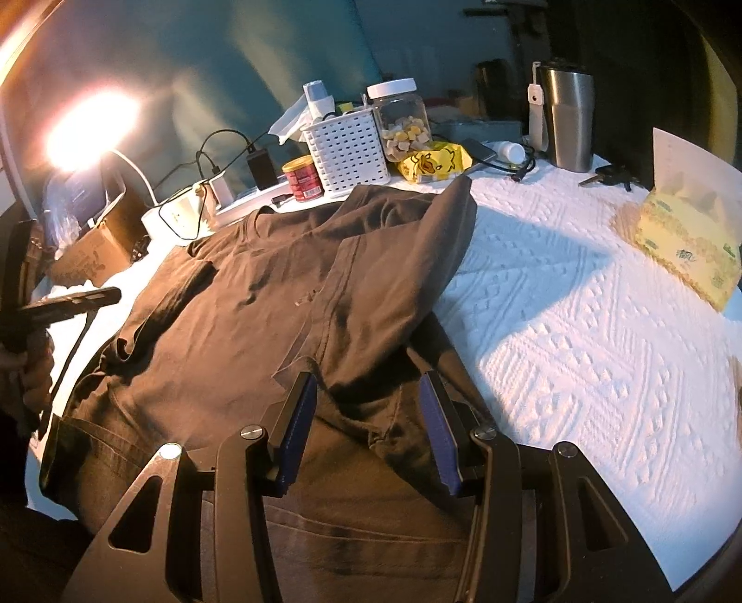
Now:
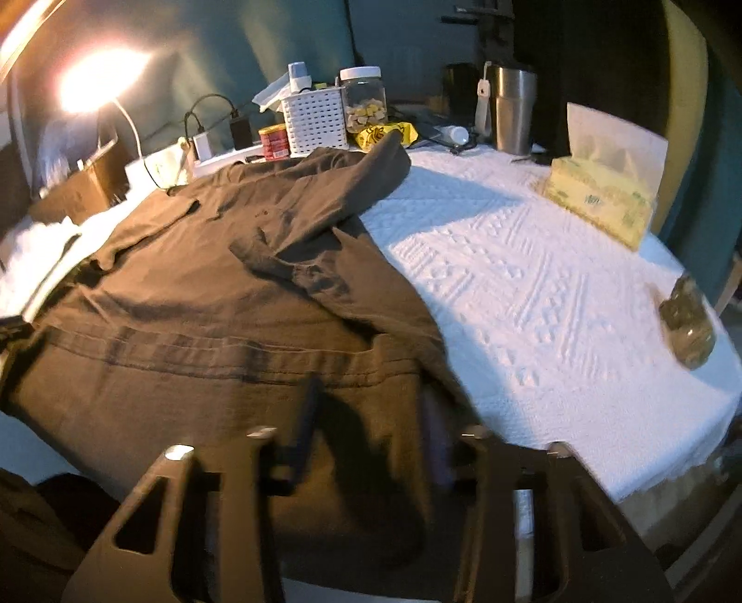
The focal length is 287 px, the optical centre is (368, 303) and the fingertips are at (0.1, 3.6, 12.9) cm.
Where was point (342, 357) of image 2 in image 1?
[444, 548]
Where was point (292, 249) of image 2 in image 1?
[358, 385]
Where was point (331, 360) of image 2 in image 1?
[432, 552]
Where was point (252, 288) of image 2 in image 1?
[318, 446]
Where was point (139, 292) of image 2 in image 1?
[174, 413]
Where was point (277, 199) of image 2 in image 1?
[320, 276]
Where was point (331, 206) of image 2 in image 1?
[400, 311]
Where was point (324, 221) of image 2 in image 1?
[394, 340]
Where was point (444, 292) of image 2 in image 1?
[550, 438]
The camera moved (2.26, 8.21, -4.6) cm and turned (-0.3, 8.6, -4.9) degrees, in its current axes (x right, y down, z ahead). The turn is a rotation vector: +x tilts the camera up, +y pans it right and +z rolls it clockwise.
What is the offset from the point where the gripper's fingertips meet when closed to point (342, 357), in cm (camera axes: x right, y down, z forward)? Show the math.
Match in image 1: (444, 548)
Lens distortion: too large to triangulate
Depth by eye ≈ 13.7 cm
Right of the camera = (x - centre x) * depth / focal length = (342 - 368) * 13.7 / 287 = -1.2 cm
Down from the camera = (y - centre y) * depth / focal length = (357 - 303) * 13.7 / 287 = 2.6 cm
Offset = (right, down, depth) - fingertips = (-1.2, 2.6, 13.7) - (0.1, 3.6, 12.9) = (-1.3, -1.0, 0.8) cm
Would the fingertips close on that exact spot? maybe
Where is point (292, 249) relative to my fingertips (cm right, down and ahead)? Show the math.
Match in image 1: (358, 385)
Lens distortion: small
With the camera's turn undone = (358, 385) rotated by (0.3, -8.6, 4.9) degrees = (307, 382)
Shift in y = 382 - 249 = 133 px
Pixels from centre = 382 - 303 = 79 px
Depth = (focal length * move down - pixels from centre * move ahead) / shift = (287 * 8.21 - 79 * (-4.6)) / 133 = (2356.27 - (-363.4)) / 133 = 2719.67 / 133 = 20.4 cm
Right of the camera ≈ -5.6 cm
Down from the camera ≈ -4.0 cm
Offset = (right, down, depth) - fingertips = (-5.6, -4.0, 20.4) - (0.1, 3.6, 12.9) = (-5.7, -7.6, 7.5) cm
Would the fingertips close on that exact spot? no
